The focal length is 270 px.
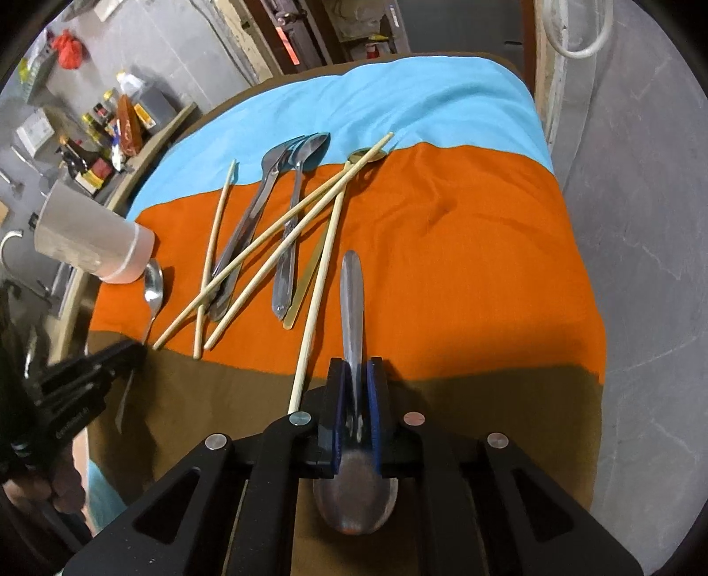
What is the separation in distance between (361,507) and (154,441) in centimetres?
15.3

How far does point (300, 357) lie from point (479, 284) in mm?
95

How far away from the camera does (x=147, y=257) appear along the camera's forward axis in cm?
21.3

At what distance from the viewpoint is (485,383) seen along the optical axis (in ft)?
0.343

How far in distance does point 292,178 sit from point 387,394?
0.174 meters

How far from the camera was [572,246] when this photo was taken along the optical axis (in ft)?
0.404

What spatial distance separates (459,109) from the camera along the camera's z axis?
17.3 cm

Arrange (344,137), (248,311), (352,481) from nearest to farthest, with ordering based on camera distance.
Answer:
(352,481), (248,311), (344,137)

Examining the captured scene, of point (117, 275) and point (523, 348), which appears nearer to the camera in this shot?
point (523, 348)

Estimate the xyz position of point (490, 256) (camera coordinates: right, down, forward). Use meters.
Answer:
(0.073, -0.021, 0.128)

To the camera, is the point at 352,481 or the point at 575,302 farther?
the point at 575,302

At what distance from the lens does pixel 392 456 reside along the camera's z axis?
65mm

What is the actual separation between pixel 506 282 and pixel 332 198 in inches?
4.48

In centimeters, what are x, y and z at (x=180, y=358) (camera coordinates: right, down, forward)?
(-11.6, 4.2, 15.4)

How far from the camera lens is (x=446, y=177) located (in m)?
0.156

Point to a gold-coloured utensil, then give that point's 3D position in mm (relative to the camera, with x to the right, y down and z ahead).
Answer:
(309,270), at (-24, -15, 155)

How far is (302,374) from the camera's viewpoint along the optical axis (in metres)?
0.127

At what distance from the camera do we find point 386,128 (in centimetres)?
18.5
